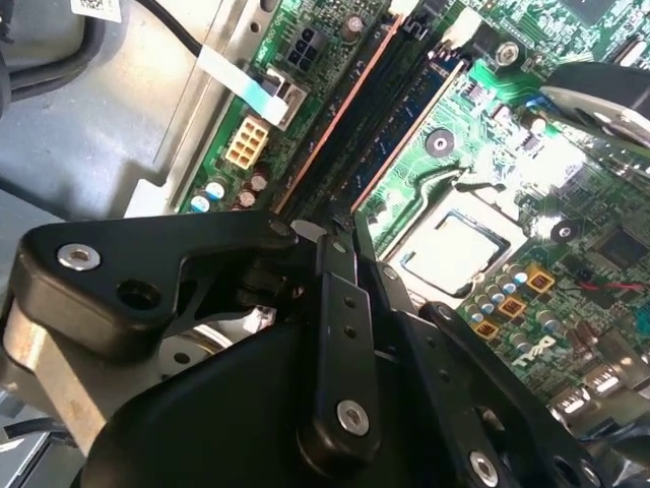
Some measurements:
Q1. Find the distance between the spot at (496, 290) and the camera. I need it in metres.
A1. Around 0.198m

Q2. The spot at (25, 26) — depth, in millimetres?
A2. Around 165mm

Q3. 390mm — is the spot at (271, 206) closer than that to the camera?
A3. Yes

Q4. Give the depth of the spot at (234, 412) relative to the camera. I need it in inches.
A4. Around 2.4in

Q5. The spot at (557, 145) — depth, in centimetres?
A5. Around 16.5cm

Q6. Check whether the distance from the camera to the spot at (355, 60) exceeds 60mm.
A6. Yes

